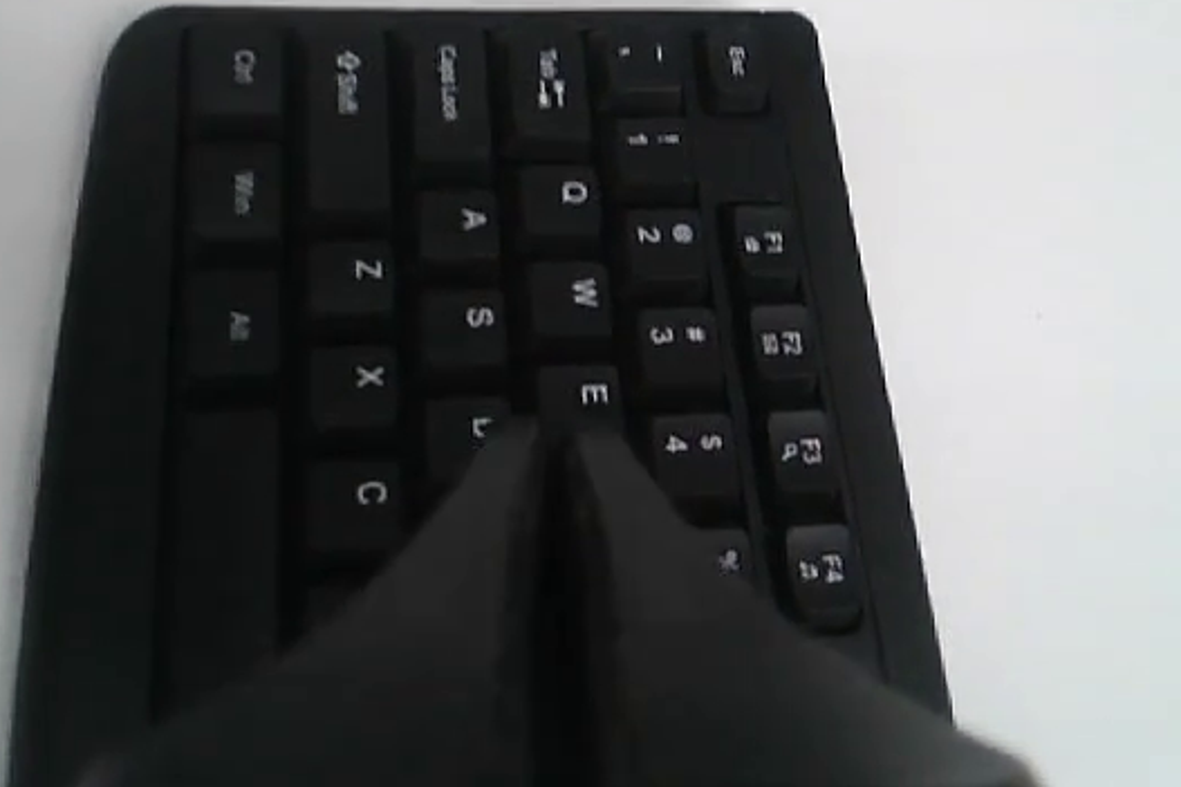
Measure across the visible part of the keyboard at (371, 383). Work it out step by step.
Real size ≈ 14.3 cm
Edge pixels: (48, 424), (870, 321)
Apparent size = √((870 - 48)² + (424 - 321)²) = 828 px
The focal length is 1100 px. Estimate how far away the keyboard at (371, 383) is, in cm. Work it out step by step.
Depth = focal length × real size / apparent size = 1100 × 14.3 / 828 = 19.0 cm
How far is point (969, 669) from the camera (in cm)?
20.4
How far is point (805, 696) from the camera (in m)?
0.063
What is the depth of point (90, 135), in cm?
21.4
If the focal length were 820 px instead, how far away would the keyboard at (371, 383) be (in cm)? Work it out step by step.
Depth = focal length × real size / apparent size = 820 × 14.3 / 828 = 14.2 cm
